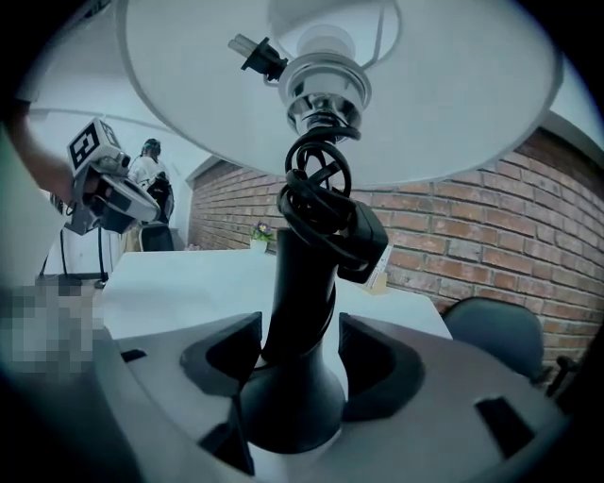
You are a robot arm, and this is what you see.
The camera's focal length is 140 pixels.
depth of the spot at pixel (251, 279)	34 cm.
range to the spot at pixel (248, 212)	82 cm.
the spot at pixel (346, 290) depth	36 cm.
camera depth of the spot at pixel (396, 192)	40 cm.
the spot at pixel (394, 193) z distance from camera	40 cm.
